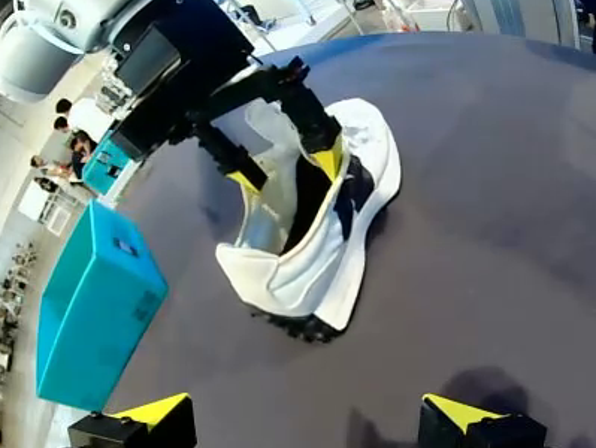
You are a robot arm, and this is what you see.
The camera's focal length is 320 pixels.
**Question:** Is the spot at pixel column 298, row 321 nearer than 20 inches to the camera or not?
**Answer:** yes

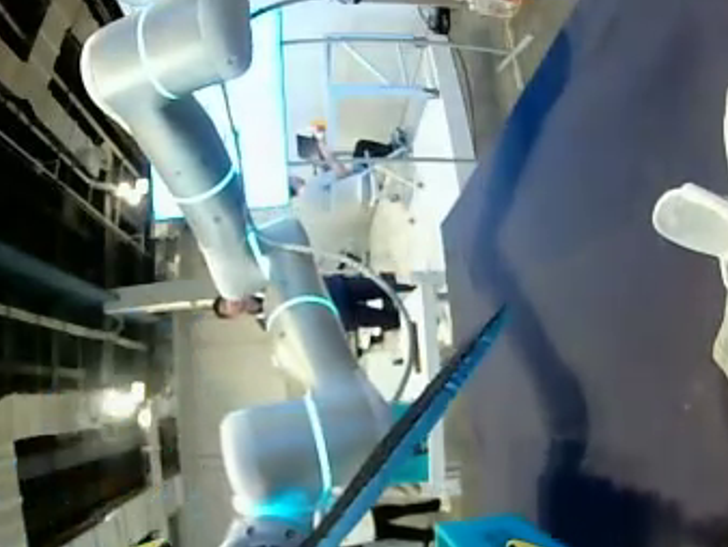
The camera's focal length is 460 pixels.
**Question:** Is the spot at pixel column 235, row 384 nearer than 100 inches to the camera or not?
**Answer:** no

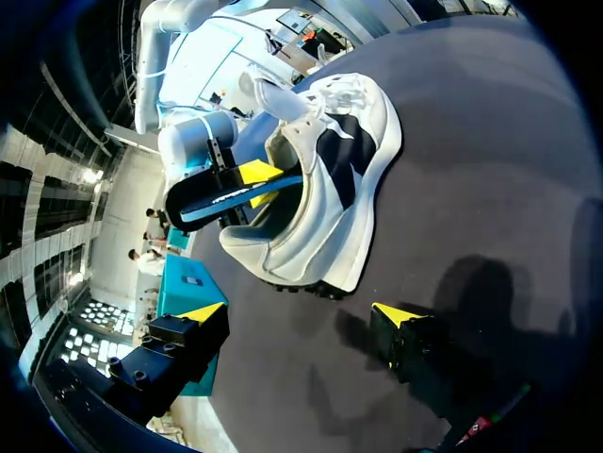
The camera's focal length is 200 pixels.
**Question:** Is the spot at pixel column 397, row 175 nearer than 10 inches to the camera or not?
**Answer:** yes

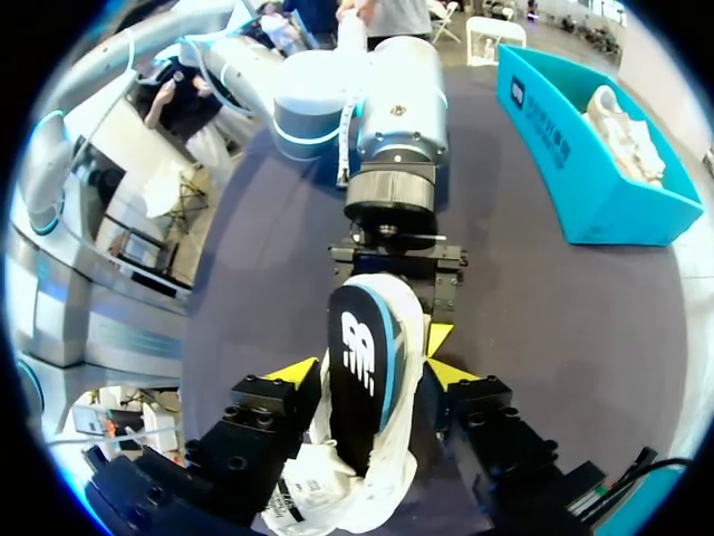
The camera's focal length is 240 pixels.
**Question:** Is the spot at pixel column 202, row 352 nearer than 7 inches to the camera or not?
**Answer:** no

